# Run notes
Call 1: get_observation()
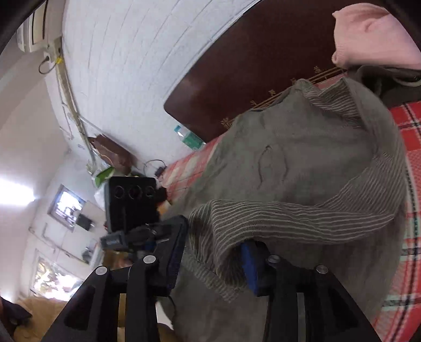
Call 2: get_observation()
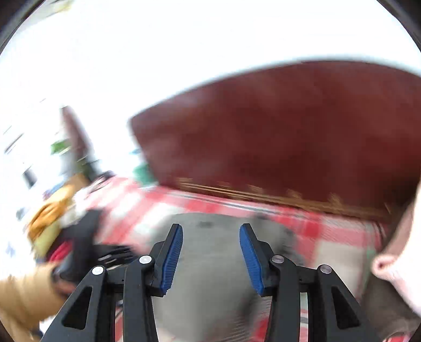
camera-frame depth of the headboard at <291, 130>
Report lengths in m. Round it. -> The headboard at <291, 130> sits about 0.19 m away.
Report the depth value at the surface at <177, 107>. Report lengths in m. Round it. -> Roughly 0.28 m.
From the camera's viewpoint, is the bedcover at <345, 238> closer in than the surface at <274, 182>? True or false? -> True.
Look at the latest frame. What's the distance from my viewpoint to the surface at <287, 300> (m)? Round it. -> Estimated at 0.04 m.
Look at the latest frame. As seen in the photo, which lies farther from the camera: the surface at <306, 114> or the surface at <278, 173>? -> The surface at <278, 173> is farther.
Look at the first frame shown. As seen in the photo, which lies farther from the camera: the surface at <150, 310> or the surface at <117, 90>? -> The more distant is the surface at <117, 90>.
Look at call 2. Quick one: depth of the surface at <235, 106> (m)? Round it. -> Close to 0.22 m.
